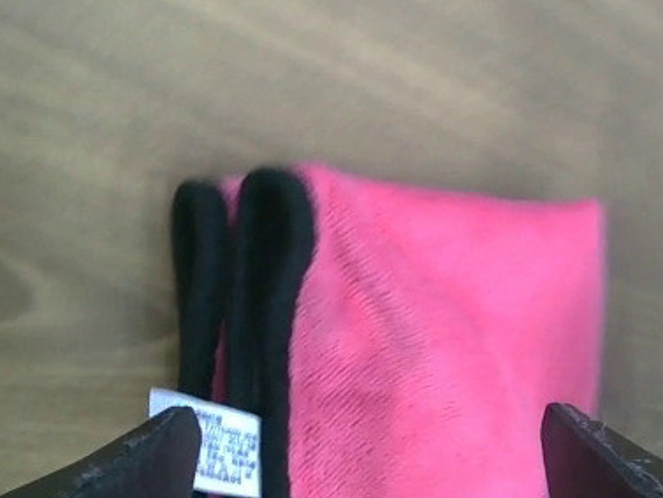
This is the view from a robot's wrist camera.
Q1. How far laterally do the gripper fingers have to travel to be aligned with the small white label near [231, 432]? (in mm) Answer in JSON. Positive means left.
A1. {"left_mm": 35}

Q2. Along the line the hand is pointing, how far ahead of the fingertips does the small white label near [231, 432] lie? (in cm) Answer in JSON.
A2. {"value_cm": 1.4}

